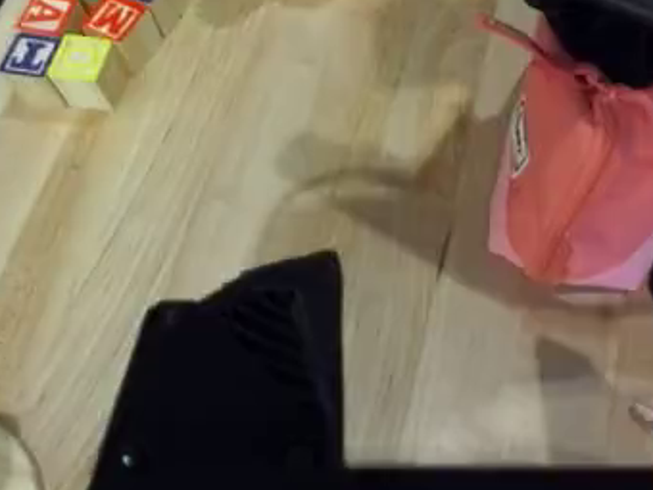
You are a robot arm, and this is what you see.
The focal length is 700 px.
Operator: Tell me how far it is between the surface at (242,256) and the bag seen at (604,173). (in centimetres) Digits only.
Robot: 18.4
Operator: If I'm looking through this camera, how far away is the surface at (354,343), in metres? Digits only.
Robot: 0.348
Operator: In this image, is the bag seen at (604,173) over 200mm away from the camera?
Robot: yes
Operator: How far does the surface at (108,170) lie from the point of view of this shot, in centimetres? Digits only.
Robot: 40.1
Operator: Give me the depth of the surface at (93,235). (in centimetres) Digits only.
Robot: 38.5
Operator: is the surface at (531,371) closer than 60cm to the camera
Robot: yes
